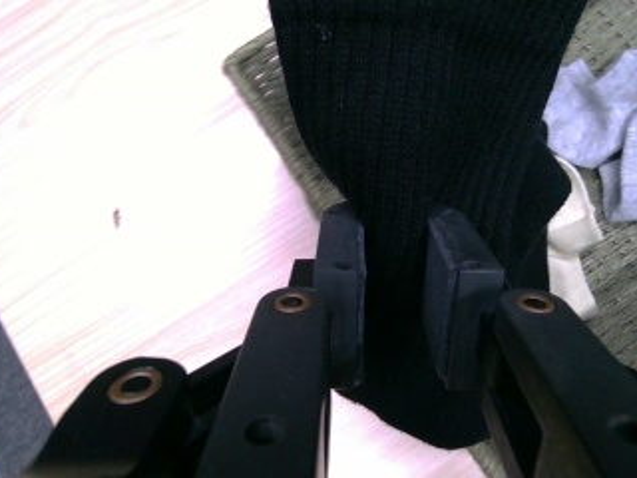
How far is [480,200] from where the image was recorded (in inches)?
4.38

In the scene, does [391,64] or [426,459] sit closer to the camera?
[391,64]

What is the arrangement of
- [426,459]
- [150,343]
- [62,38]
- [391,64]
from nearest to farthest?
[391,64] → [426,459] → [150,343] → [62,38]

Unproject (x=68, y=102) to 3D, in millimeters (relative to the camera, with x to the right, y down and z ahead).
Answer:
(-194, -107, 356)

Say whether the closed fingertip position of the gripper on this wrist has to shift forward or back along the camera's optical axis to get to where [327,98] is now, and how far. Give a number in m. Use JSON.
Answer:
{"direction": "back", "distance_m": 0.019}

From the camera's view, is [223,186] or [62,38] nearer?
[223,186]

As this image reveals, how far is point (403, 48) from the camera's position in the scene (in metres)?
0.086

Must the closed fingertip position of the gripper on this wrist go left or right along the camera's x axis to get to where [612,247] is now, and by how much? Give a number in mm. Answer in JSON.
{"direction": "right", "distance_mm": 184}

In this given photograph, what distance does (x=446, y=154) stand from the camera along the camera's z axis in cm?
9.9

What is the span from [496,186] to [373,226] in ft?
0.118

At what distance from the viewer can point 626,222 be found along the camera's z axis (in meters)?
0.283

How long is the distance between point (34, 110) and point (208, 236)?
0.173 meters

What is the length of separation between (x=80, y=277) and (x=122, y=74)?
160 millimetres

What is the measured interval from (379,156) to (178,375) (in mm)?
59

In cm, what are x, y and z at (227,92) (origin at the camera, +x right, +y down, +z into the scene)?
(-6.9, -11.3, 34.0)

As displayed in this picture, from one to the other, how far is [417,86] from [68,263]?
0.328 m

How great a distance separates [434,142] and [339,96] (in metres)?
0.024

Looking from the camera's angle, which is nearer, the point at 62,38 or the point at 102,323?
the point at 102,323

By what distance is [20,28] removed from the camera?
1.211 ft

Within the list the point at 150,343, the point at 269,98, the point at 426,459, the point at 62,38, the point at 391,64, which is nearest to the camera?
the point at 391,64

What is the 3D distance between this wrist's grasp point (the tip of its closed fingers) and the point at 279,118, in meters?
0.148

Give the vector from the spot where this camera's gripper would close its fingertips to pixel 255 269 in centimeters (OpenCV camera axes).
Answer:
(-6.5, 2.0, 21.0)

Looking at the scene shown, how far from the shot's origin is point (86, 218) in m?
0.343

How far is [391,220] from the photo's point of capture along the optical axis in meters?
0.100

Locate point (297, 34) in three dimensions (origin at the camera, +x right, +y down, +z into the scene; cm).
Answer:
(-0.4, -4.1, 8.8)

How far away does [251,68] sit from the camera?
22.7 cm

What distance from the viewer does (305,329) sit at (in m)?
0.070
